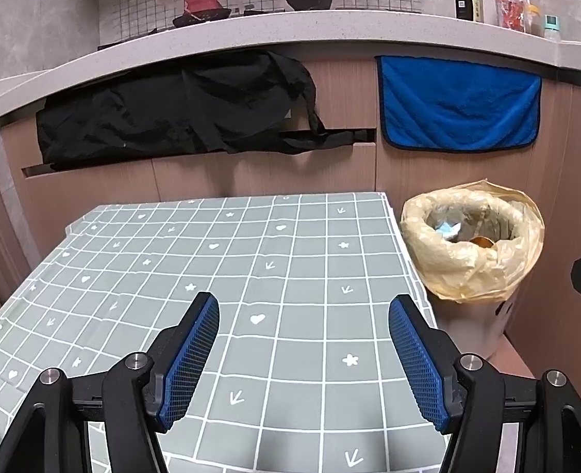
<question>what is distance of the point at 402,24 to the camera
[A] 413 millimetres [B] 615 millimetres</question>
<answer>A</answer>
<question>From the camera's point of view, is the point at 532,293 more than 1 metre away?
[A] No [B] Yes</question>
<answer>A</answer>
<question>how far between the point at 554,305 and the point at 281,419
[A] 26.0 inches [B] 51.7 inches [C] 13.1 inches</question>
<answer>A</answer>
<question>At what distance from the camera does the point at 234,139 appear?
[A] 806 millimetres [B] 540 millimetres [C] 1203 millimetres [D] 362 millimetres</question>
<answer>B</answer>
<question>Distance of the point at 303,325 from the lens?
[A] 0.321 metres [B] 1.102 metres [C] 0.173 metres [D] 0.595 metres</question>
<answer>A</answer>
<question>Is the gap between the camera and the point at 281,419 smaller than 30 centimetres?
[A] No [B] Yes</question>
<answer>B</answer>
